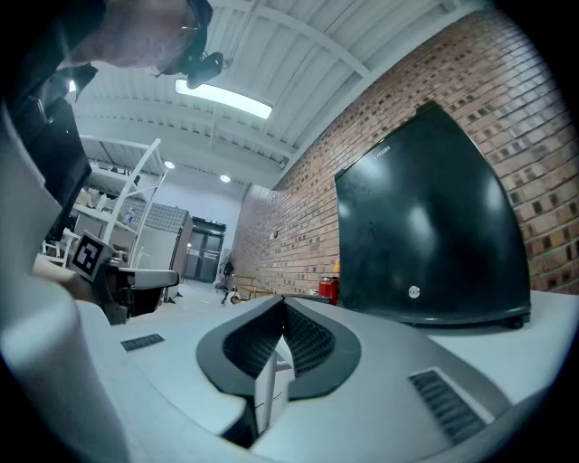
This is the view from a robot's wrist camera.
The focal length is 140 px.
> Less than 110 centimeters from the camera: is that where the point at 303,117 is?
Nope
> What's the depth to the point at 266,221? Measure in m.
2.025 meters
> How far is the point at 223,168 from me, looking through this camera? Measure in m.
2.026 meters
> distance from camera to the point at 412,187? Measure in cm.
22.0 centimeters
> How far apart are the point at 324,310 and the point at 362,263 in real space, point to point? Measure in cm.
27.2 centimeters
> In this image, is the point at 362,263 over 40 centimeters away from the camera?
Nope
